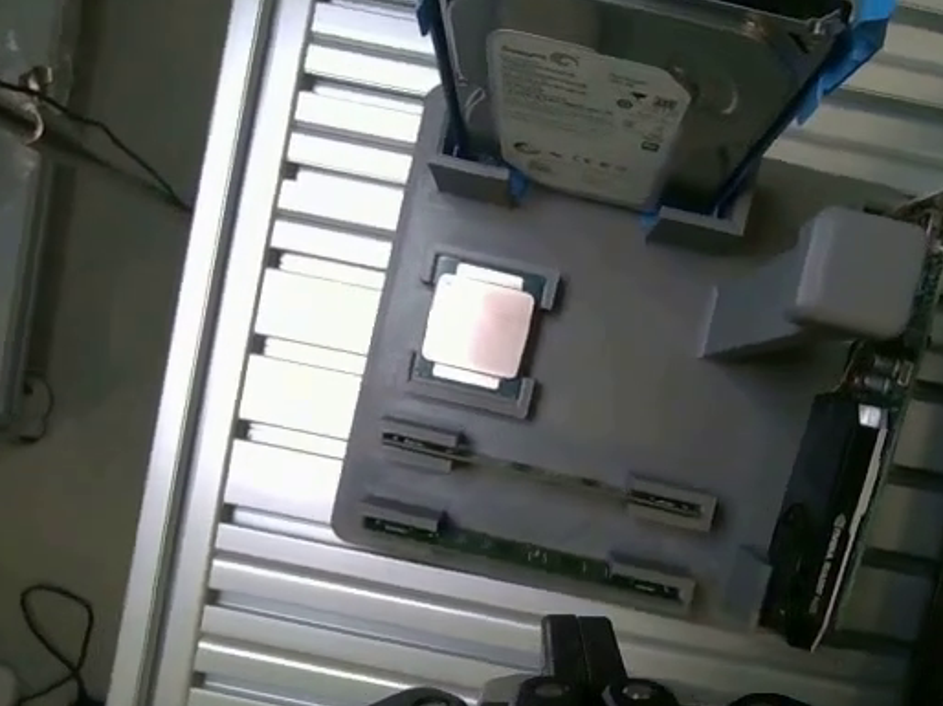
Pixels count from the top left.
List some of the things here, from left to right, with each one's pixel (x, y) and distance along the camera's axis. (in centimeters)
- silver computer processor: [477, 330]; 30.8 cm
- gray plastic tray: [624, 387]; 32.0 cm
- green RAM stick: [676, 589]; 30.9 cm

